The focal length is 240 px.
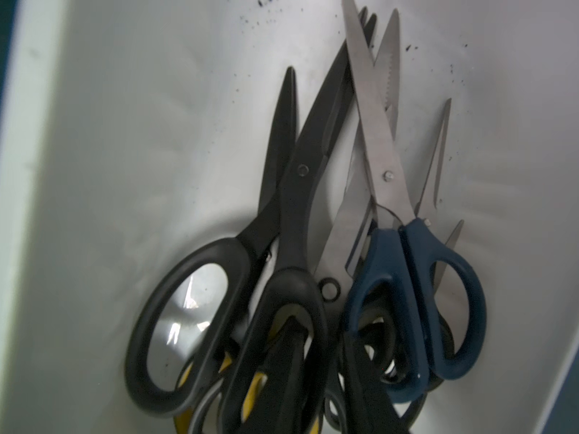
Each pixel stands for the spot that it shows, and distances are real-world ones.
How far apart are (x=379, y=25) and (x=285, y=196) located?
9.1cm

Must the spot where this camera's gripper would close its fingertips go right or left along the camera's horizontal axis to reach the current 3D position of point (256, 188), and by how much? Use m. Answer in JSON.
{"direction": "left", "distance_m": 0.025}

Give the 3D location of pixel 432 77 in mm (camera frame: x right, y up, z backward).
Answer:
(76, 69, -121)

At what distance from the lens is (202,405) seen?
97 mm

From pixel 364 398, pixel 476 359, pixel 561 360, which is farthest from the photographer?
pixel 476 359

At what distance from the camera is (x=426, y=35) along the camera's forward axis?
0.117 meters

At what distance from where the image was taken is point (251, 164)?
0.116 m

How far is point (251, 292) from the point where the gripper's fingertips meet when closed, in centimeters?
3.4

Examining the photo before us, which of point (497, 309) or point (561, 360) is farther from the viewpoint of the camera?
point (497, 309)

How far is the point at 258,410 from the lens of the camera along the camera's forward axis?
5.9 centimetres

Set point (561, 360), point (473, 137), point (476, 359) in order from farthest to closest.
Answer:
point (473, 137), point (476, 359), point (561, 360)

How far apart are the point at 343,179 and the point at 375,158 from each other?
0.86 inches

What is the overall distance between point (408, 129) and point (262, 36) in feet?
0.273

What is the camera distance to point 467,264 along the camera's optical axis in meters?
0.107

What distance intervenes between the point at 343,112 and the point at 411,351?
0.104 metres

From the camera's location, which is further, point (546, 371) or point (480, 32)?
point (480, 32)

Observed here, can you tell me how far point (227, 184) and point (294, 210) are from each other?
36mm

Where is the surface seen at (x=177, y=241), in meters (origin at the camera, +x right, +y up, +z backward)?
(-0.051, -0.010, -0.118)

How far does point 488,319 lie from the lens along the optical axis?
11.2cm

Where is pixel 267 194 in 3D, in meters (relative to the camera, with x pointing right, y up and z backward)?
(-0.010, 0.010, -0.115)

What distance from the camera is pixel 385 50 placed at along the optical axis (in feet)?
0.370

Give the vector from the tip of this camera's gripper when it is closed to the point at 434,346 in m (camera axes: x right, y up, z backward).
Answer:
(0.054, -0.002, -0.006)

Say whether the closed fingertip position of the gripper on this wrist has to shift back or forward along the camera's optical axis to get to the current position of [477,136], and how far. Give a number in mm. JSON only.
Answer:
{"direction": "forward", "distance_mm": 33}

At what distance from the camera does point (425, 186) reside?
120 millimetres

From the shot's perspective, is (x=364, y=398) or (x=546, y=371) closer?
(x=364, y=398)

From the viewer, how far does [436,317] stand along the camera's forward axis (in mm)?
103

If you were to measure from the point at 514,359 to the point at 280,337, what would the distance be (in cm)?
10.3
